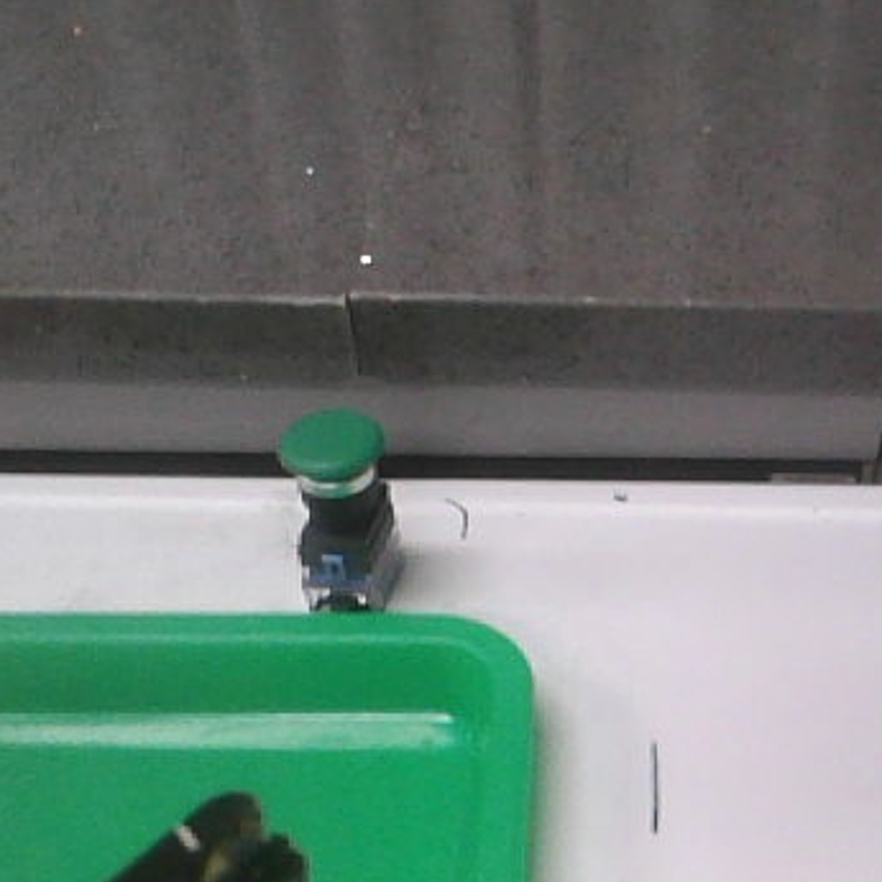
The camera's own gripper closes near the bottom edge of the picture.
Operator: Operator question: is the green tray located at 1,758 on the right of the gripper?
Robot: no
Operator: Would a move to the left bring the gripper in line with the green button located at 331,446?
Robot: yes
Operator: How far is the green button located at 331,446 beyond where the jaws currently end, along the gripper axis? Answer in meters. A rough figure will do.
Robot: 0.35 m
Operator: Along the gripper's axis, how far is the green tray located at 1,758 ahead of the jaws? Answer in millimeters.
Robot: 288 mm
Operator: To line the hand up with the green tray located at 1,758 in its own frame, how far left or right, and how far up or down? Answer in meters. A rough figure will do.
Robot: 0.22 m to the left; 0.16 m down
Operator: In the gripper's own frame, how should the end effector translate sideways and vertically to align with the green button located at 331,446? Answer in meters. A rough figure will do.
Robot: 0.11 m to the left; 0.06 m down
